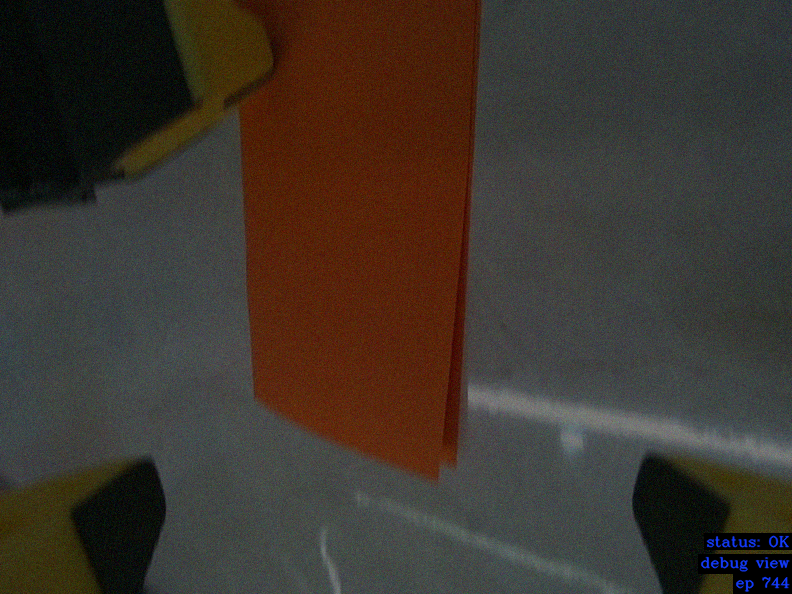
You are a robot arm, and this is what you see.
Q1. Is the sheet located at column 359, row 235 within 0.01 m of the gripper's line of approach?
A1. no

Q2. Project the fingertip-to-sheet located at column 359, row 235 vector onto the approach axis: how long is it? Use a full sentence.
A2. The gripper's remaining advance to be level with the sheet located at column 359, row 235 is 0.091 m.

